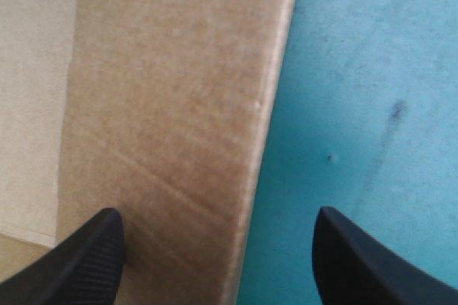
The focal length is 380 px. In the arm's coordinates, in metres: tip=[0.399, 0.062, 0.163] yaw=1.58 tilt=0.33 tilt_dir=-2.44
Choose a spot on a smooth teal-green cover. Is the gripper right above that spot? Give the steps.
Smooth teal-green cover: at (363, 139)
Where the gripper would land: (215, 234)
Error right in the picture ≈ 0.057 m
Error up in the picture ≈ 0.024 m
Picture right, in the arm's axes = (cos(yaw), sin(yaw)) = (cos(1.58), sin(1.58)) = (-0.009, 1.000)
Picture up, in the arm's axes = (-sin(yaw), cos(yaw)) = (-1.000, -0.009)
Move = error right · picture right + error up · picture up = 0.057 · (-0.009, 1.000) + 0.024 · (-1.000, -0.009) = (-0.025, 0.057) m
Goal = tip + move = (0.399, 0.062) + (-0.025, 0.057) = (0.374, 0.119) m
Length of the move = √((-0.025)² + 0.057²) = 0.062 m
Lined up (within 0.02 m)? 0.062 ≥ 0.02, so no
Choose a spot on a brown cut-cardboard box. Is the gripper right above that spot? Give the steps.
Brown cut-cardboard box: at (149, 167)
Where the gripper would land: (215, 234)
Error right in the picture ≈ -0.023 m
Error up in the picture ≈ 0.020 m
Picture right, in the arm's axes = (cos(yaw), sin(yaw)) = (cos(1.58), sin(1.58)) = (-0.009, 1.000)
Picture up, in the arm's axes = (-sin(yaw), cos(yaw)) = (-1.000, -0.009)
Move = error right · picture right + error up · picture up = -0.023 · (-0.009, 1.000) + 0.020 · (-1.000, -0.009) = (-0.020, -0.023) m
Goal = tip + move = (0.399, 0.062) + (-0.020, -0.023) = (0.379, 0.039) m
Length of the move = √((-0.020)² + (-0.023)²) = 0.030 m
Lined up (within 0.02 m)? 0.030 ≥ 0.02, so no
